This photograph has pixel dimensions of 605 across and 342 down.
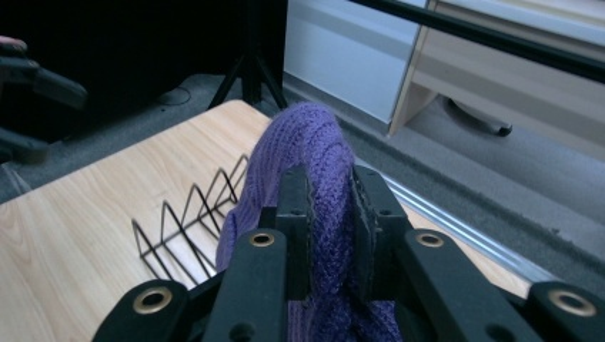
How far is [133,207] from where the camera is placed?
0.50 metres

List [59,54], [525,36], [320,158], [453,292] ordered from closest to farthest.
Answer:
[453,292] < [320,158] < [525,36] < [59,54]

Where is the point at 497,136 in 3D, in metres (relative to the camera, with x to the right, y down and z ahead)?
(1.051, -0.186, 1.660)

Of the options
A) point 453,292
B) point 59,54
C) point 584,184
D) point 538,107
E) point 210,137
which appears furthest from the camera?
point 584,184

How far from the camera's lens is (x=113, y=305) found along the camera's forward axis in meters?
0.39

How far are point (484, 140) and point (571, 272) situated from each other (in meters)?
0.74

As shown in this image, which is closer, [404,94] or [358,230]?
[358,230]

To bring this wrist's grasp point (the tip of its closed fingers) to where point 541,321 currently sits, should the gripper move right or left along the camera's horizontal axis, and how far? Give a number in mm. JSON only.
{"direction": "right", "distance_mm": 32}

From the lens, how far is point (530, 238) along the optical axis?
1.20 m

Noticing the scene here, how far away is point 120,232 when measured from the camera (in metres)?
0.46

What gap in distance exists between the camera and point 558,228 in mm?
1238

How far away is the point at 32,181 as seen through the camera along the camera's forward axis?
1.33 metres

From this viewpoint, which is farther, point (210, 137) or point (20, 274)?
point (210, 137)

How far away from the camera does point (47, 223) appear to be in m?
0.47

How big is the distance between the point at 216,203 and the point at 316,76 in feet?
4.58

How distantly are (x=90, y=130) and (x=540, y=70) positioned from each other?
1981mm

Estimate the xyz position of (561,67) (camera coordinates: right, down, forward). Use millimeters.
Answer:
(636, -253, 755)

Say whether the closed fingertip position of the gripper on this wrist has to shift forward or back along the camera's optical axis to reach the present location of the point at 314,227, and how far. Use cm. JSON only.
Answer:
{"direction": "back", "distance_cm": 2.0}

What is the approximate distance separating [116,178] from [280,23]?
1137 millimetres

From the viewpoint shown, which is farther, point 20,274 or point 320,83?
point 320,83

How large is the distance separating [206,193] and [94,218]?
17.0cm

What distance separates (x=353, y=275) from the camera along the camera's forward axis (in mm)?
91

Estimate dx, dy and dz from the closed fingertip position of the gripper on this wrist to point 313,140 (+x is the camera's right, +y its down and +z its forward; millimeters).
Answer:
(-5, -18, 6)

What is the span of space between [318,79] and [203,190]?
1366 mm

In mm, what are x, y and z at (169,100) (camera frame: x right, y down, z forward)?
(-785, -415, 1826)

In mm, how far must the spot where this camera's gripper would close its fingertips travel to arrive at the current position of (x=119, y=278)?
417

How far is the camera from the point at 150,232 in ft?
1.53
